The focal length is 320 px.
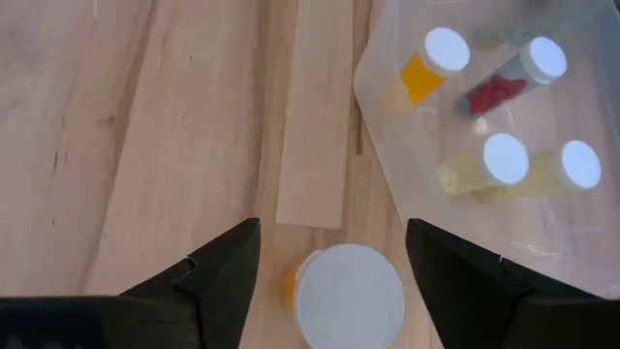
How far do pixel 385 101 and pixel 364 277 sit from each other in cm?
10.6

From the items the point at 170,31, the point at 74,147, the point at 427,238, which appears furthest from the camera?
the point at 170,31

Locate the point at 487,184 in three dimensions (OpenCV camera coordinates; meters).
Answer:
(0.092, 0.004, 0.159)

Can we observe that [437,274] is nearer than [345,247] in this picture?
Yes

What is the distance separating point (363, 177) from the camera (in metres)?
0.21

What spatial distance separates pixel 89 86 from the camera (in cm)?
18.5

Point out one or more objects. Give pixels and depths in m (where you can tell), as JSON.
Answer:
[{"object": "clear bin", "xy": [542, 233]}, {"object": "white cap", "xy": [348, 295], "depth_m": 0.123}]

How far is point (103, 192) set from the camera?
17.3 centimetres

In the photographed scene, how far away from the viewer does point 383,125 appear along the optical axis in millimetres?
198

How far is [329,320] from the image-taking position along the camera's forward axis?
120 mm

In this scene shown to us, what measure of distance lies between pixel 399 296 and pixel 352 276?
22 millimetres

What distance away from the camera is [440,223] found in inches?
6.54

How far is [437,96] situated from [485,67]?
0.06 m

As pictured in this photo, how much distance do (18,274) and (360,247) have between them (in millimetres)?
170

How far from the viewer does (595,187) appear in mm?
249

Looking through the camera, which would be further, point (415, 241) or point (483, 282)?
point (415, 241)

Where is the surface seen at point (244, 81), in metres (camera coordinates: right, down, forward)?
(-0.042, -0.062, 0.207)

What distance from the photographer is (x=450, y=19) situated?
25.7cm
